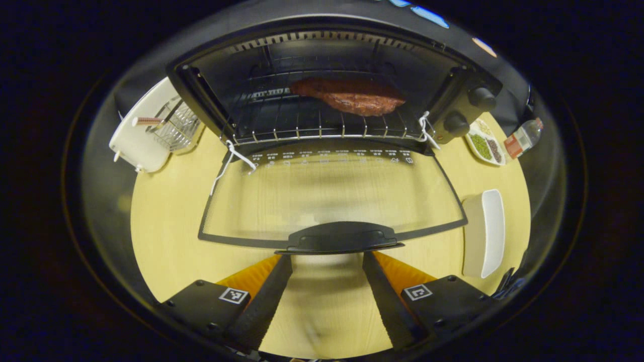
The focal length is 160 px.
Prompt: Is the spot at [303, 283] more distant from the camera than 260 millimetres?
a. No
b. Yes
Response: a

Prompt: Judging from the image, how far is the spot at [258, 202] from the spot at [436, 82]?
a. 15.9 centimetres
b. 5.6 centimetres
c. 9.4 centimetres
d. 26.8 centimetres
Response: d

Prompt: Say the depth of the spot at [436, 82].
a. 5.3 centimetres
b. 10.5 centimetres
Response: b

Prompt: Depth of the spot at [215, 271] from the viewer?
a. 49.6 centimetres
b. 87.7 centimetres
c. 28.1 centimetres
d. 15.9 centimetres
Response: d

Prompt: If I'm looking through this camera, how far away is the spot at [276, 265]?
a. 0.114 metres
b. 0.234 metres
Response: a

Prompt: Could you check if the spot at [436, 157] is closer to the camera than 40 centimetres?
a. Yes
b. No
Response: a

